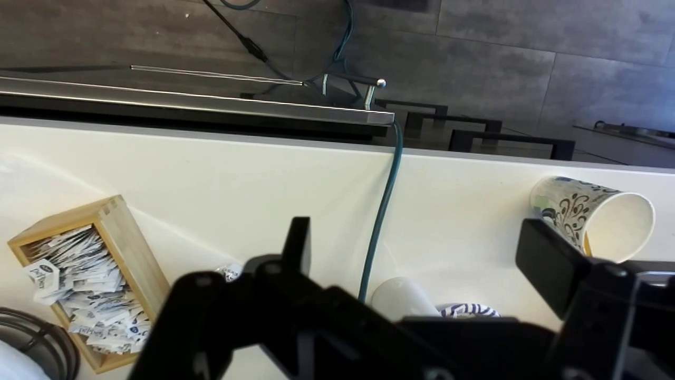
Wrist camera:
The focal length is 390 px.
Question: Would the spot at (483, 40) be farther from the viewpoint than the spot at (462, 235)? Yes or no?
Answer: yes

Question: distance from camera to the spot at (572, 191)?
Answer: As far as I can tell, the spot at (572, 191) is 45.6 cm from the camera.

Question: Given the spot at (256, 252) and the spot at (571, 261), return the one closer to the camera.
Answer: Between the spot at (256, 252) and the spot at (571, 261), the one closer to the camera is the spot at (571, 261).

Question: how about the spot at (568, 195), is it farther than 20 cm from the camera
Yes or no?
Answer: yes

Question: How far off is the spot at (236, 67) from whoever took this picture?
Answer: The photo places the spot at (236, 67) at a depth of 120.3 cm.

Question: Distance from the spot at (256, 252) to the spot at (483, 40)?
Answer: Straight-line distance, the spot at (483, 40) to the spot at (256, 252): 115.2 cm.

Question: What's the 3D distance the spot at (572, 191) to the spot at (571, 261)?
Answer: Measured in 3D, the distance from the spot at (572, 191) to the spot at (571, 261) is 38.6 cm.

